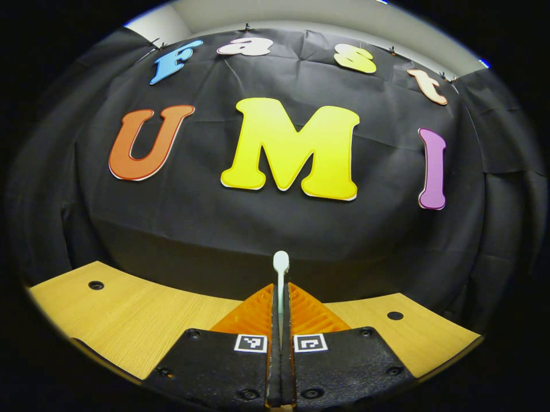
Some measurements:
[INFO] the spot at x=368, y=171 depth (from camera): 44.6 centimeters
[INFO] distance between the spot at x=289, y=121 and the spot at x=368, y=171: 26.1 centimeters
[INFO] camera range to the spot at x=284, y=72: 45.1 centimeters
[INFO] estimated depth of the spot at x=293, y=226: 43.1 centimeters
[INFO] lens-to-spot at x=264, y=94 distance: 44.2 centimeters
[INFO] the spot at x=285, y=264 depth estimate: 15.9 centimeters
